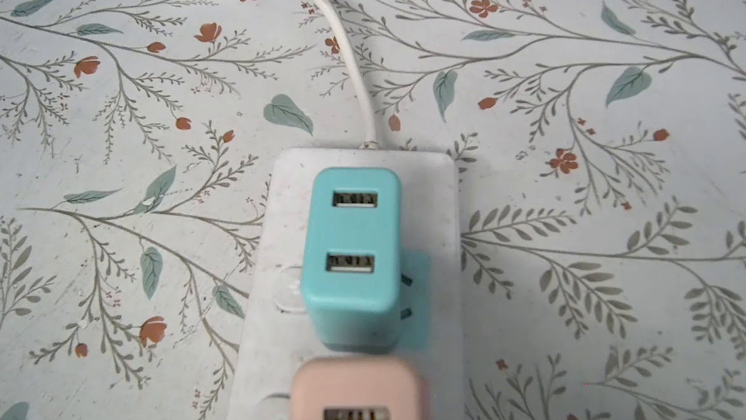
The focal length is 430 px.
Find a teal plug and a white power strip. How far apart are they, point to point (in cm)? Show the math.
Teal plug: pixel (353, 248), depth: about 11.2 cm
White power strip: pixel (281, 343), depth: about 14.8 cm
Offset across the image: about 4.2 cm
Depth offset = 14.8 - 11.2 = 3.6 cm
Straight-line distance = sqrt(offset across the image^2 + depth offset^2) = sqrt(4.2^2 + 3.6^2) = 5.5 cm
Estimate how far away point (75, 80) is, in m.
0.251
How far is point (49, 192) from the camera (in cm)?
21.8
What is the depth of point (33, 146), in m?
0.232
